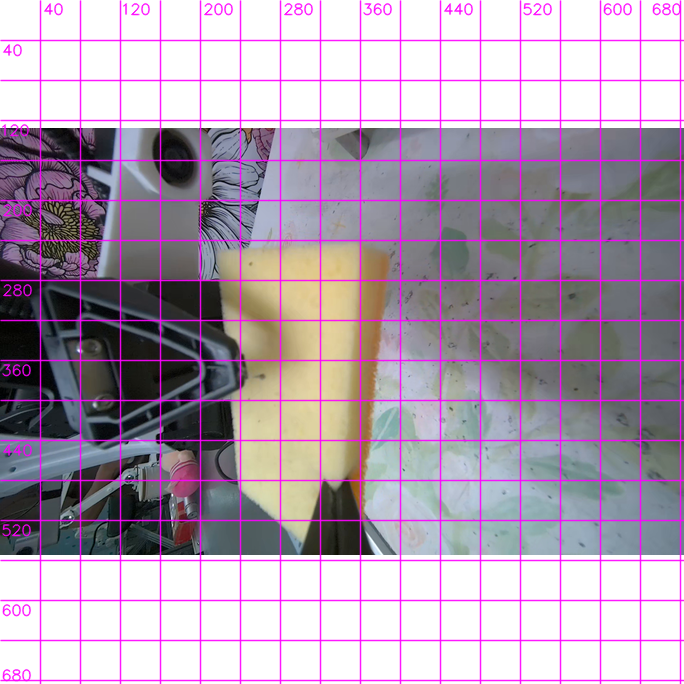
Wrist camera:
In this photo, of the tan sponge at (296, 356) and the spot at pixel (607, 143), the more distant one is the spot at pixel (607, 143).
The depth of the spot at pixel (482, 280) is 7.6 inches.
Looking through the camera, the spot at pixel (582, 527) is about 5.7 inches away.
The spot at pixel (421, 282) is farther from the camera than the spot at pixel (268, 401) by 5.2 inches.
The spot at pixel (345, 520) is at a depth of 2.7 inches.
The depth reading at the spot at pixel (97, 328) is 3.6 inches.
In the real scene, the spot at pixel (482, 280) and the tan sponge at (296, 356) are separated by 7.1 inches, point to point.
